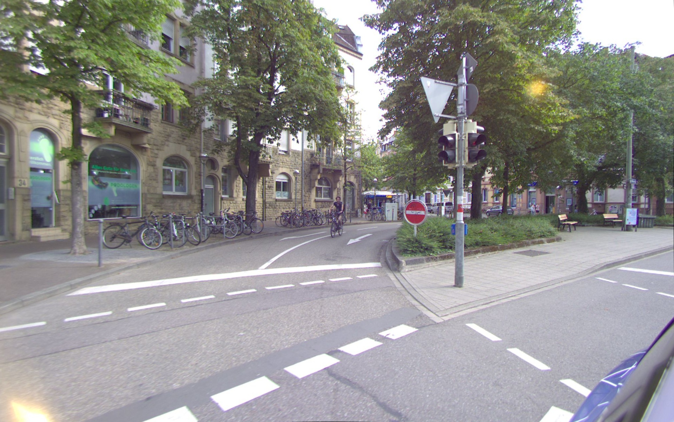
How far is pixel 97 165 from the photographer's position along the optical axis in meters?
14.2

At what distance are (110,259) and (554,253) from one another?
11.8 m

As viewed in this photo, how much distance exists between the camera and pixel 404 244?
30.3ft

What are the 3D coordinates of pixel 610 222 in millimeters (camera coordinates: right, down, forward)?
(18323, 986, 22943)

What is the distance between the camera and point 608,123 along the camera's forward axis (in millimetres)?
17961

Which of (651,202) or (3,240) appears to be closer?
(3,240)

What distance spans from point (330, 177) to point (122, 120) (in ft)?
64.5

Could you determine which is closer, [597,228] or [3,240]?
[3,240]

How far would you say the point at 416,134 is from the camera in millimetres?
16208

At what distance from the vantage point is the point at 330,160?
30709 mm

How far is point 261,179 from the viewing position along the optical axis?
85.4 feet

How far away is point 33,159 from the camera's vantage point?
11.7 m

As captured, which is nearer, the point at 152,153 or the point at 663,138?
the point at 152,153

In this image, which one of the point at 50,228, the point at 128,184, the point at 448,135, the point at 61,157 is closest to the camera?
the point at 448,135

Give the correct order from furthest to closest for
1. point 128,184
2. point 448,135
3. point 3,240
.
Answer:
point 128,184, point 3,240, point 448,135

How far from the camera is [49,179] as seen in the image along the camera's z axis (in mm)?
12356

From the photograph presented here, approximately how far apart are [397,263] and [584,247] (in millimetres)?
7118

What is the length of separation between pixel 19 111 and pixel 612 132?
989 inches

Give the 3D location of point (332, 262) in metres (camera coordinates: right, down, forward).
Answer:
(0.00, 1.33, 8.69)

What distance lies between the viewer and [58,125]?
40.5 ft

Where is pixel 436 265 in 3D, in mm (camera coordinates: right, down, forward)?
(2520, 1357, 8449)

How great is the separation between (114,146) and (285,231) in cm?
868

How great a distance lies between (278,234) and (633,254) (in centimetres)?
1355
